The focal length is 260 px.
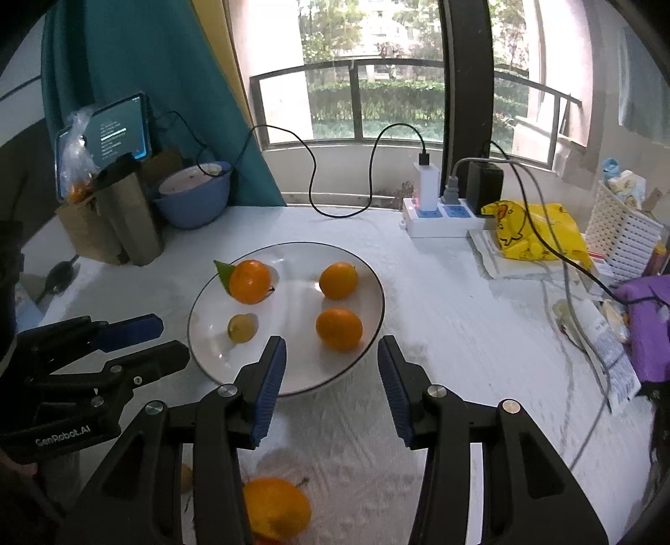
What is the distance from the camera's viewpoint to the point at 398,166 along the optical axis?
163.7 cm

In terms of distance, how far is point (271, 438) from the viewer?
15.5 centimetres

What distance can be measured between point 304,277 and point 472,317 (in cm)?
17.6

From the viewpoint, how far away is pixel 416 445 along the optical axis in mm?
64

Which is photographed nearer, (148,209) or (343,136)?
(148,209)

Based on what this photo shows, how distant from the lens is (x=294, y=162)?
5.935 ft

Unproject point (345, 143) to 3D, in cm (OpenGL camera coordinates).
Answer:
(9.9, 92.2, -166.1)

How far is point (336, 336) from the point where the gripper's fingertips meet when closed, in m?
0.058

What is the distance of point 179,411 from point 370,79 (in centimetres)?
192.0

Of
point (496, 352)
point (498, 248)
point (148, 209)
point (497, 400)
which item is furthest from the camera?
point (148, 209)

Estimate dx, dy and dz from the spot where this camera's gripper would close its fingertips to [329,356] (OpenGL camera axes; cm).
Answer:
(-0.2, -2.9, -6.9)

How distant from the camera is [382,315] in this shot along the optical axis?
195 mm

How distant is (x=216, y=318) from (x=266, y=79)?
1.999 metres

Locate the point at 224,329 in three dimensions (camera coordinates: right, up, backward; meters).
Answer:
(-0.102, -0.053, -0.228)

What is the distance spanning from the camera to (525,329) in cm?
19.0

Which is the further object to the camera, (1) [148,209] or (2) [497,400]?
(1) [148,209]

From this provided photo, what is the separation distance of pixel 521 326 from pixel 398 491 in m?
0.181

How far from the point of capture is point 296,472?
13.4 cm

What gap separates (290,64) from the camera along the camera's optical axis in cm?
139.5

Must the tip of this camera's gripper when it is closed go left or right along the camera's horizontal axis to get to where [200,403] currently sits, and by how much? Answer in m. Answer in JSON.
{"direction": "left", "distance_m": 0.043}

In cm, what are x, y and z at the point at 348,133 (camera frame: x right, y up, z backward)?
(12.8, 103.1, -169.6)

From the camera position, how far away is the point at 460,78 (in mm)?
261

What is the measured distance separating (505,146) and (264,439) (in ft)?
7.138

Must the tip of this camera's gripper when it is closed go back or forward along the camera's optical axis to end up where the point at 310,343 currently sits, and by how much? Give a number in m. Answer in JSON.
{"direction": "forward", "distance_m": 0.083}

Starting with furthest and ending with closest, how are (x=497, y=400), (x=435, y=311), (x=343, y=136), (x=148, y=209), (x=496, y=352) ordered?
(x=343, y=136) > (x=148, y=209) > (x=435, y=311) > (x=496, y=352) > (x=497, y=400)

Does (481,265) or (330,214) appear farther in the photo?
(330,214)

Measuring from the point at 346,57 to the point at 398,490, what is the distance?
1.990 metres
